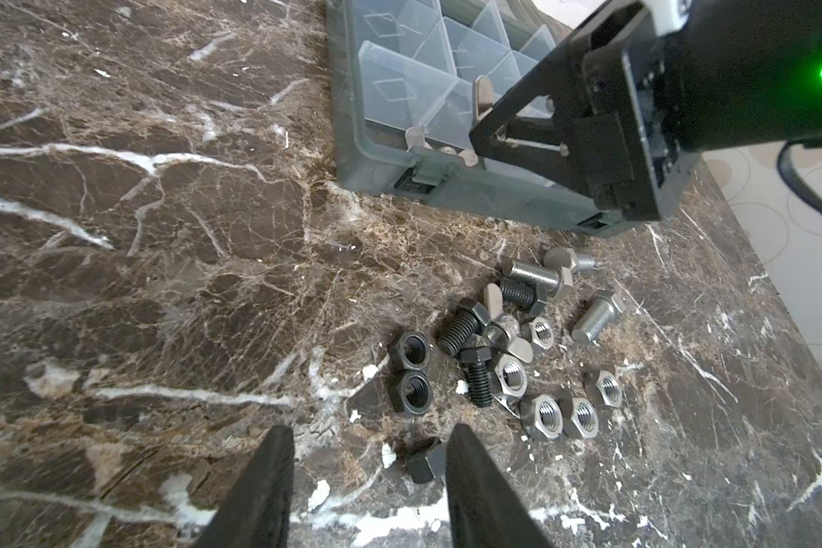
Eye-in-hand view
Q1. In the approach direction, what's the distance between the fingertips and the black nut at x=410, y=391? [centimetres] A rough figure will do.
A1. Roughly 8cm ahead of the tips.

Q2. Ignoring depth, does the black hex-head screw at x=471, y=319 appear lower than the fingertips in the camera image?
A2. No.

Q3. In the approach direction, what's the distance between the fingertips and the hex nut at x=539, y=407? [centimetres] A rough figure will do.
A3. Roughly 10cm ahead of the tips.

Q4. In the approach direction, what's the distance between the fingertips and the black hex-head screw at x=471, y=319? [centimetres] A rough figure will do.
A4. Roughly 12cm ahead of the tips.

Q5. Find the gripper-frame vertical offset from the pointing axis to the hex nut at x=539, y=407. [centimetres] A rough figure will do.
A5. The up/down move of the end effector in its own frame that lines it up with the hex nut at x=539, y=407 is 10cm down.

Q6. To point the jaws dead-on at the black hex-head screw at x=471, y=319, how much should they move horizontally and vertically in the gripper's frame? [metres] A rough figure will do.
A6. It's 0.06m right and 0.06m down in the gripper's frame.

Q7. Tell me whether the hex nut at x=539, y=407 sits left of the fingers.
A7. no

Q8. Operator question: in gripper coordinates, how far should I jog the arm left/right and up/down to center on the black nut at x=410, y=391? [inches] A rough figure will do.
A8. The in-plane displacement from the gripper axis to the black nut at x=410, y=391 amounts to 1in right and 3in down.

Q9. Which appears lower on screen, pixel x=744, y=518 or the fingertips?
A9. Pixel x=744, y=518 is lower in the 2D image.

